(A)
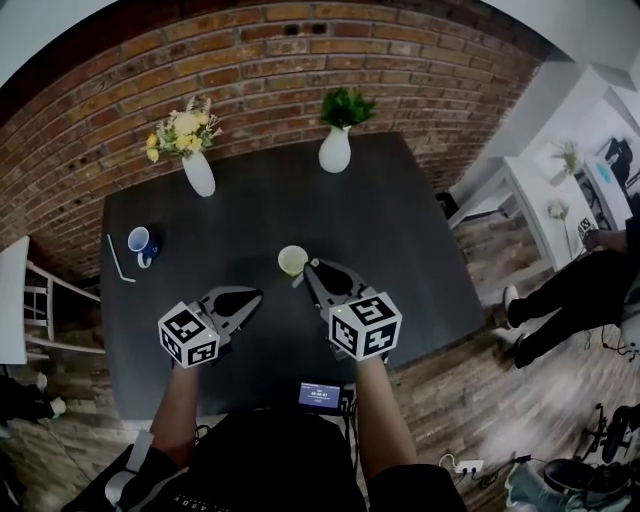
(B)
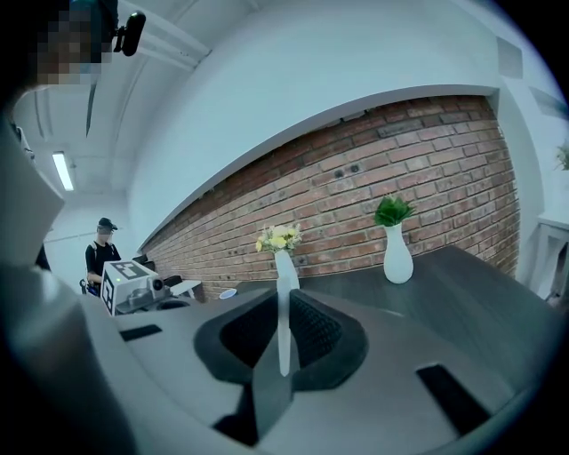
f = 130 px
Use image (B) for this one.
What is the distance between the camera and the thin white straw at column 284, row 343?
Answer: Maybe 10.6 cm.
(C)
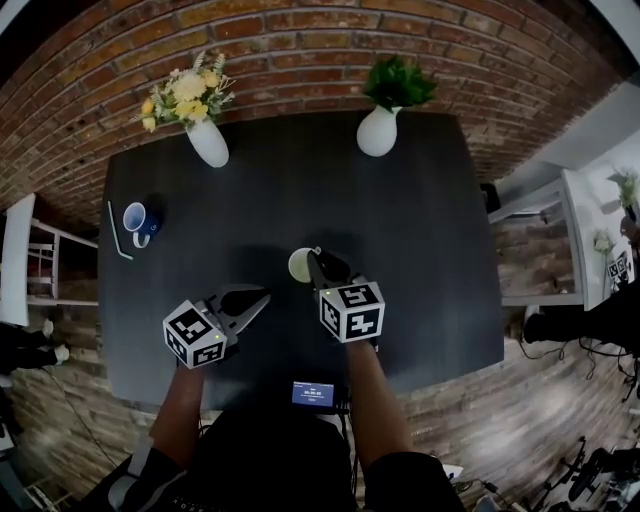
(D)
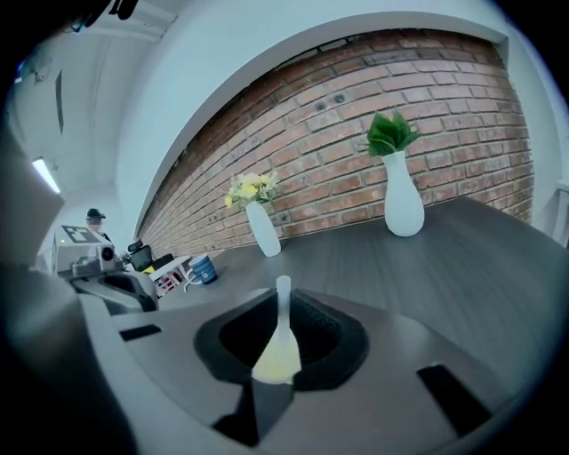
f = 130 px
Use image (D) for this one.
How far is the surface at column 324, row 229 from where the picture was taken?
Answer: About 53.3 cm.
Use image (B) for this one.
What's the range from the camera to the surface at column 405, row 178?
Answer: I'd estimate 43.6 cm.
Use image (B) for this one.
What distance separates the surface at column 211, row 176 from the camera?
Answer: 68.7 cm or so.
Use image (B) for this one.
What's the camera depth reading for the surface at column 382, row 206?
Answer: The camera is 34.7 cm from the surface at column 382, row 206.
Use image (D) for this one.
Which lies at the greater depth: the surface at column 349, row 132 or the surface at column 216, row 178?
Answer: The surface at column 216, row 178 is further.
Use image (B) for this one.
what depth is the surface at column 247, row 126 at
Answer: Approximately 55.0 cm.
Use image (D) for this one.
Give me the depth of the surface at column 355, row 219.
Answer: I'd estimate 47.1 cm.
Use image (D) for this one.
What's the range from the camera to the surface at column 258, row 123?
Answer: I'd estimate 47.5 cm.
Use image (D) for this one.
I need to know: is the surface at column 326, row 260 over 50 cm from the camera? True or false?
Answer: false
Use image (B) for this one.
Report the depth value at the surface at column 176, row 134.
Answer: Looks like 81.5 cm.
